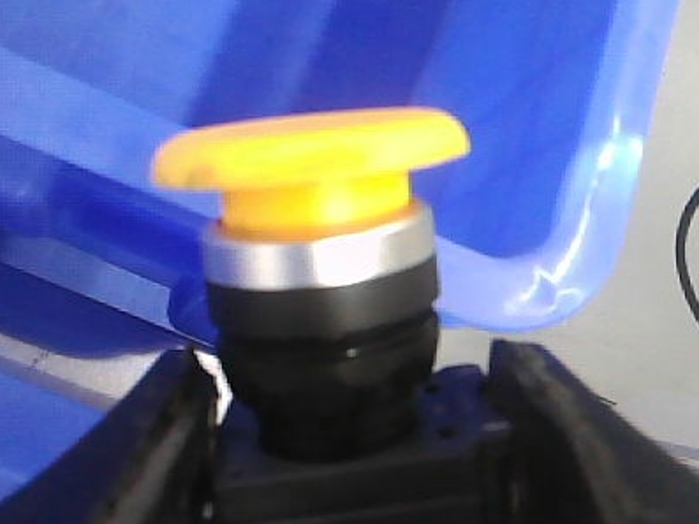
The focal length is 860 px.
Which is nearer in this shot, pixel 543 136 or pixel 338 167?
pixel 338 167

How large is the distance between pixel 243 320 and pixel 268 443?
16mm

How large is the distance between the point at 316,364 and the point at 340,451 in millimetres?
12

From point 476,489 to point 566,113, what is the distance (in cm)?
11.9

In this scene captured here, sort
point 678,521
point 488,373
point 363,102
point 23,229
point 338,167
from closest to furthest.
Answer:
1. point 678,521
2. point 338,167
3. point 488,373
4. point 23,229
5. point 363,102

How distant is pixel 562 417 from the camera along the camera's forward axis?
97 millimetres

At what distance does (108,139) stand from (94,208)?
55 mm

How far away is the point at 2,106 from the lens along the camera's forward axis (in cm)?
15.1

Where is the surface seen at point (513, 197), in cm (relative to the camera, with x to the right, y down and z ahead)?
(4.0, -1.6, 21.0)

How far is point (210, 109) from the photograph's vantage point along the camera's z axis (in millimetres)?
332

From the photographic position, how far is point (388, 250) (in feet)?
0.337

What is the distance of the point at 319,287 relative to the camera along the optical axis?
101mm

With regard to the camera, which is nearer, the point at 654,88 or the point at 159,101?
the point at 654,88

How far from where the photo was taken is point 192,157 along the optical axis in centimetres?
9.8

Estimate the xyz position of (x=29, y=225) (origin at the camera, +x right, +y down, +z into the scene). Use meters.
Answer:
(-0.067, -0.008, 0.182)

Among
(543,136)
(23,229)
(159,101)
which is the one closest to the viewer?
(23,229)

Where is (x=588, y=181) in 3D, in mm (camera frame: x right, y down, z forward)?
(52, -17, 185)

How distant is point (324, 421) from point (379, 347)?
1.1 cm

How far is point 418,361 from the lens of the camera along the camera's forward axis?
109 mm

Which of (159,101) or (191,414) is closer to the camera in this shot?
(191,414)

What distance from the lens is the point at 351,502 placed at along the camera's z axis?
0.105m

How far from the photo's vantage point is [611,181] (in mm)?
187

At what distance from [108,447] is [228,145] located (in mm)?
35
